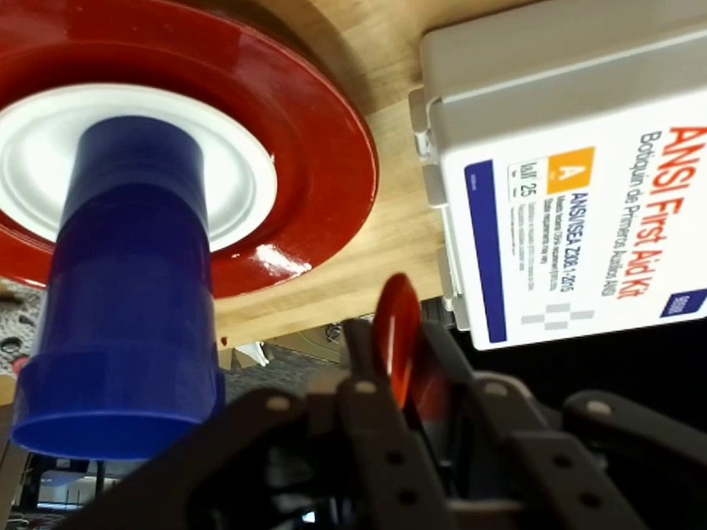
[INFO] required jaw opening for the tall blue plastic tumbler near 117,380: 2.7 inches
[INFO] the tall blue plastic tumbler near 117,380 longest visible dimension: 6.4 inches
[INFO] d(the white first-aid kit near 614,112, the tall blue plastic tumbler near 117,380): 7.8 inches
